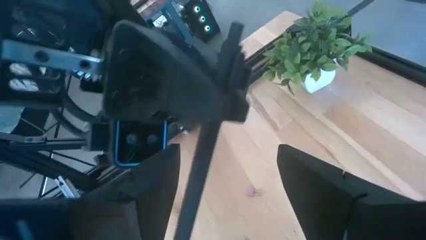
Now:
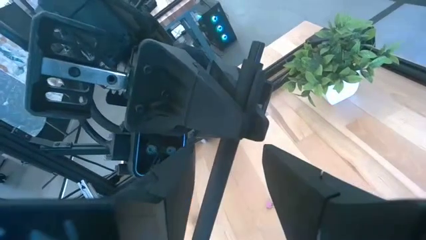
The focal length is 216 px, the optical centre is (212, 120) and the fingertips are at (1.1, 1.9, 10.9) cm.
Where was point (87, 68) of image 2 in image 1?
[56, 53]
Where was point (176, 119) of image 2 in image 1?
[157, 104]
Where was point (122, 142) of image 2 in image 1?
[100, 132]
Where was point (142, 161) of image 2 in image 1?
[123, 150]
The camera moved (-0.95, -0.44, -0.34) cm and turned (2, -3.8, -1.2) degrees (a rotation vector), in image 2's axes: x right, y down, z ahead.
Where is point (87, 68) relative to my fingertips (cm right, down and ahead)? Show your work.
In image 1: (56, 53)
Lens distortion: small
Corrected for the turn = (56, 53) rotated by (-2, 3.8, 1.2) degrees = (79, 61)
Shift in x = 79 − 87 = -8 px, too small to triangulate
Depth by eye ≈ 12.5 cm
Right of the camera = (x − centre x) × depth / focal length = (87 − 212) × 12.5 / 216 = -7.2 cm
Down from the camera = (y − centre y) × depth / focal length = (68 − 120) × 12.5 / 216 = -3.0 cm
Offset = (right, down, depth) − fingertips = (-7.2, -3.0, 12.5) − (1.1, 1.9, 10.9) = (-8.3, -4.9, 1.6) cm
Would closing now pinch that exact spot? no
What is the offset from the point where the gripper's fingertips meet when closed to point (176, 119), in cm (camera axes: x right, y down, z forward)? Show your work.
In image 1: (157, 104)
Lens distortion: small
Corrected for the turn = (157, 104) rotated by (-2, 3.8, 1.2) degrees = (172, 111)
Shift in y = 111 − 119 = -8 px, too small to triangulate
Depth by eye ≈ 13.8 cm
Right of the camera = (x − centre x) × depth / focal length = (176 − 212) × 13.8 / 216 = -2.3 cm
Down from the camera = (y − centre y) × depth / focal length = (119 − 120) × 13.8 / 216 = -0.1 cm
Offset = (right, down, depth) − fingertips = (-2.3, -0.1, 13.8) − (1.1, 1.9, 10.9) = (-3.4, -2.0, 2.9) cm
Would closing now pinch that exact spot? no
